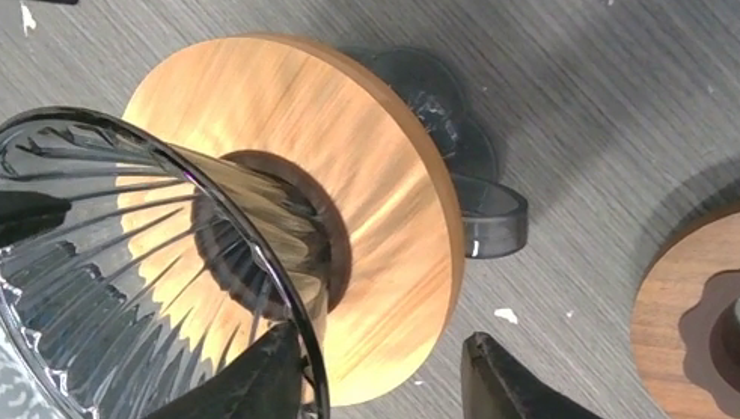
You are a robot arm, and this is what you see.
Point (x=668, y=306) has a depth from the camera of 22.1 centimetres.
Between point (x=12, y=32) and point (x=464, y=85), the nearer to the camera turns out to be point (x=464, y=85).
Point (x=464, y=85) and point (x=665, y=263) sit about 9.9 centimetres from each other.
Looking at point (x=139, y=12) and point (x=92, y=163), what sits nearer the lens is point (x=92, y=163).
The estimated distance from point (x=92, y=163) to point (x=139, y=12) is 17.0 centimetres.
The distance from the camera to point (x=552, y=213) comes out to 25.6 centimetres.
Along the camera's viewing axis, point (x=665, y=263) is 21.6 centimetres out.
